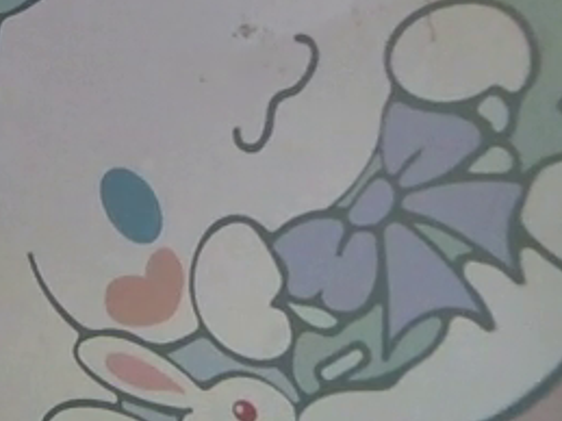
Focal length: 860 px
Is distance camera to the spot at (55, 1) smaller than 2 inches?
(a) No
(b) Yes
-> a
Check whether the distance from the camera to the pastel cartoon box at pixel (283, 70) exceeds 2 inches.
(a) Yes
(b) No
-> a
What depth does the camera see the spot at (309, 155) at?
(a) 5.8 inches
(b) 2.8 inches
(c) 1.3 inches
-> b
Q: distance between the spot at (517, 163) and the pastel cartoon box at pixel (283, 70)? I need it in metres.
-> 0.021 metres
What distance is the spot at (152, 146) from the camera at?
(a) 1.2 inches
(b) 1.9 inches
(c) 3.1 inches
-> c
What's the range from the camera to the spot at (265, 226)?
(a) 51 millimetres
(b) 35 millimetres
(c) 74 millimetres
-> c
